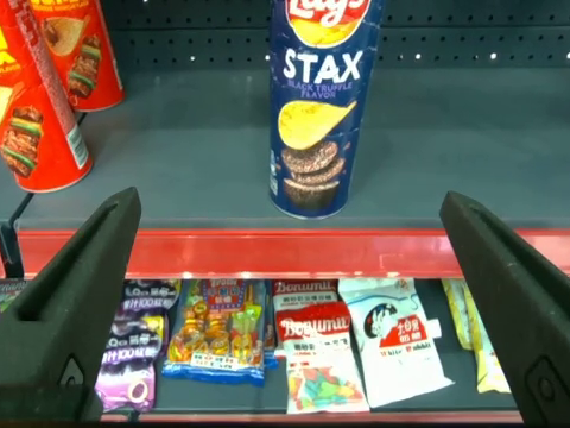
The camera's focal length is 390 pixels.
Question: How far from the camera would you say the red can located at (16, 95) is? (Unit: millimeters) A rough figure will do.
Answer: around 272 mm

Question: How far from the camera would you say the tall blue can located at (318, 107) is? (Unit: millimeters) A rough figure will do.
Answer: around 240 mm

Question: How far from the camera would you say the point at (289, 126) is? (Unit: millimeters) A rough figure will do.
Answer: around 256 mm

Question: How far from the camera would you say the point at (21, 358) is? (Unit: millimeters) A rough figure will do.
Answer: around 65 mm

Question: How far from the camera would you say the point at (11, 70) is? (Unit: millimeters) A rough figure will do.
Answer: around 261 mm

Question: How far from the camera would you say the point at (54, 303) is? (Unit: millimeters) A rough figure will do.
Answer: around 79 mm

